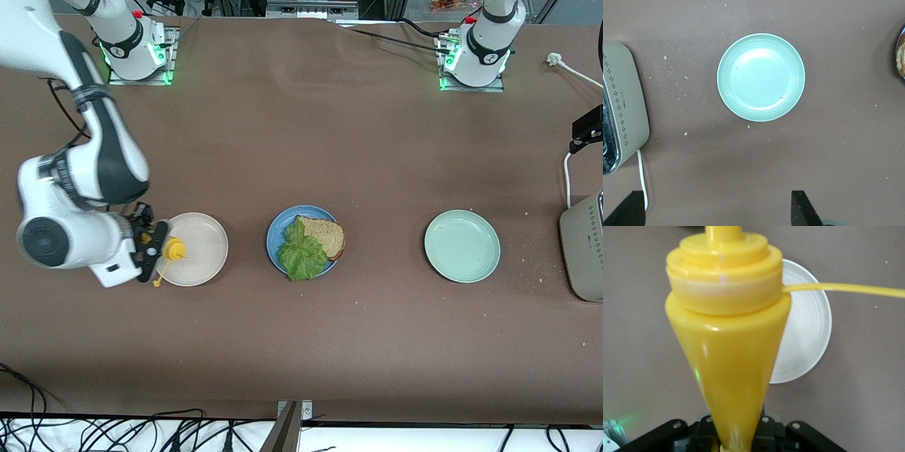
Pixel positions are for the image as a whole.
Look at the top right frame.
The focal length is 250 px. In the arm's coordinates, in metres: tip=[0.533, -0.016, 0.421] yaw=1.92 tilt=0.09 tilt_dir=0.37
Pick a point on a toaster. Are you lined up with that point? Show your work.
Toaster: pixel (624, 93)
Going straight down, the gripper lands at: (729, 97)
Offset right in the picture ~ -0.198 m
Offset up in the picture ~ 0.029 m
Picture right, in the arm's axes = (cos(yaw), sin(yaw)) = (cos(1.92), sin(1.92)) = (-0.342, 0.940)
Picture up, in the arm's axes = (-sin(yaw), cos(yaw)) = (-0.940, -0.342)
Move = offset right * picture right + offset up * picture up = -0.198 * (-0.342, 0.940) + 0.029 * (-0.940, -0.342) = (0.040, -0.196) m
New position = tip + move = (0.533, -0.016) + (0.040, -0.196) = (0.573, -0.212) m
Length of the move = sqrt(0.040**2 + (-0.196)**2) = 0.200 m
Lined up (within 0.02 m)? 0.200 >= 0.02, so no
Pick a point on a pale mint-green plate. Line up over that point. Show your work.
Pale mint-green plate: pixel (762, 77)
Going straight down, the gripper lands at: (729, 97)
Offset right in the picture ~ 0.075 m
Offset up in the picture ~ 0.044 m
Picture right, in the arm's axes = (cos(yaw), sin(yaw)) = (cos(1.92), sin(1.92)) = (-0.342, 0.940)
Picture up, in the arm's axes = (-sin(yaw), cos(yaw)) = (-0.940, -0.342)
Move = offset right * picture right + offset up * picture up = 0.075 * (-0.342, 0.940) + 0.044 * (-0.940, -0.342) = (-0.067, 0.055) m
New position = tip + move = (0.533, -0.016) + (-0.067, 0.055) = (0.466, 0.039) m
Length of the move = sqrt((-0.067)**2 + 0.055**2) = 0.087 m
Lined up already (within 0.02 m)? 0.087 >= 0.02, so no
